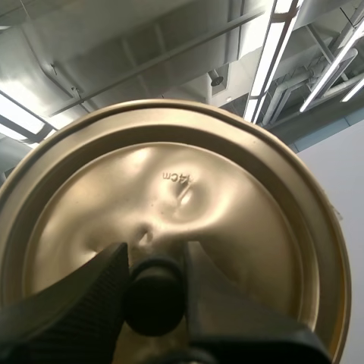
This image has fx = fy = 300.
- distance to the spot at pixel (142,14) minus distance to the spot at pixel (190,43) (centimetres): -28
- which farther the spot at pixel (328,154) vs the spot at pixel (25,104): spot at pixel (25,104)
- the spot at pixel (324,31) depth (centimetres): 253
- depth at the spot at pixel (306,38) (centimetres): 261
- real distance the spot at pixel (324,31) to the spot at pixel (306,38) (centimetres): 15
